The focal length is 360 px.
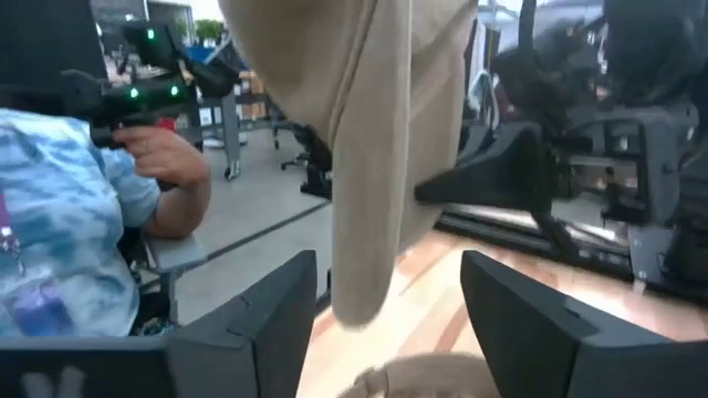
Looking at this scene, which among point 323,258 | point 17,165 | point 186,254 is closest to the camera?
point 17,165

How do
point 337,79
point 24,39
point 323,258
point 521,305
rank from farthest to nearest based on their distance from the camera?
point 323,258 → point 24,39 → point 337,79 → point 521,305

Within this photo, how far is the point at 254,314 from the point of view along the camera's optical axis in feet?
0.218

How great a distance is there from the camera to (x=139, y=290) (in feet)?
2.258

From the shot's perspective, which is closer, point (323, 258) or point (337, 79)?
point (337, 79)

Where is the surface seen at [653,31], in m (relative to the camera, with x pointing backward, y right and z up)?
(-0.223, 0.186, 0.106)

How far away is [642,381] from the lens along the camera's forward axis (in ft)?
0.154

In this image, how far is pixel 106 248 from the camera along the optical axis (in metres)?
0.562

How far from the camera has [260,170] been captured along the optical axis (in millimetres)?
3761

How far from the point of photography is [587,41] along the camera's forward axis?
0.231m

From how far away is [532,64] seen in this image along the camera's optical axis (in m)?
0.224

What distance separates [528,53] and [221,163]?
3.894m

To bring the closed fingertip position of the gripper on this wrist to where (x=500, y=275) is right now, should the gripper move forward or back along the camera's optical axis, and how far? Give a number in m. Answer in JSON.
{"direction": "back", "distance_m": 0.024}

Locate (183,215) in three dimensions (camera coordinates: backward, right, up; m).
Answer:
(-0.661, -0.317, -0.025)

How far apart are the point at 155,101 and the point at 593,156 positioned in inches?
19.29

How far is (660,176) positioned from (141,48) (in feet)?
1.820

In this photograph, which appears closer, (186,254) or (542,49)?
(542,49)

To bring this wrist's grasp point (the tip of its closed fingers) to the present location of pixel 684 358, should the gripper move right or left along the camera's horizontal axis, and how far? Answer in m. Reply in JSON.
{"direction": "right", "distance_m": 0.028}

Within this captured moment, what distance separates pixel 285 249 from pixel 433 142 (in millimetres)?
2111

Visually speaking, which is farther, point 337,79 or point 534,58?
point 534,58

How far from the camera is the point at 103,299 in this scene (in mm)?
542

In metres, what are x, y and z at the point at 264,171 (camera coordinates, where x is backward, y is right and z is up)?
(-3.723, -0.932, 0.304)

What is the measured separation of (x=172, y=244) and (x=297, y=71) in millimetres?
683

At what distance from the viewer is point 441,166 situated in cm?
22.6

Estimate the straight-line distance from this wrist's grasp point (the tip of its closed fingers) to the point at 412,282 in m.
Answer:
0.374

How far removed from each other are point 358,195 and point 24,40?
1.811m

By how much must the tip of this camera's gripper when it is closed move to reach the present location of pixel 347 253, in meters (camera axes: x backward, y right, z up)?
(-0.024, -0.013, -0.001)
